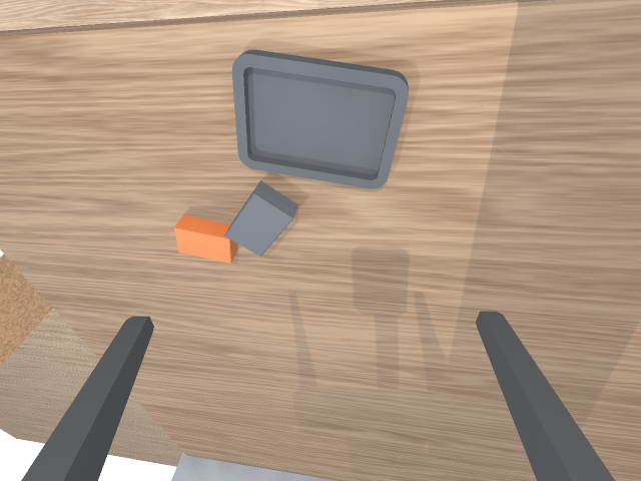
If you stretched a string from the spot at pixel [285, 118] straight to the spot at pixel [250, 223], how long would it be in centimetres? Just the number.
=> 9.6
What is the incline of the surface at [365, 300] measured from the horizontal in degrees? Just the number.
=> 0
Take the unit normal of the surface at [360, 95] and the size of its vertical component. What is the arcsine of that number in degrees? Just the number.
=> 90
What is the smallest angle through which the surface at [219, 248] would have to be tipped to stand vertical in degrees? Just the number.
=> 90
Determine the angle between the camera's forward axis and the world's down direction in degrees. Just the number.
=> 42
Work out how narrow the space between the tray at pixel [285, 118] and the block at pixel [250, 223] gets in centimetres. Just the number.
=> 1.6
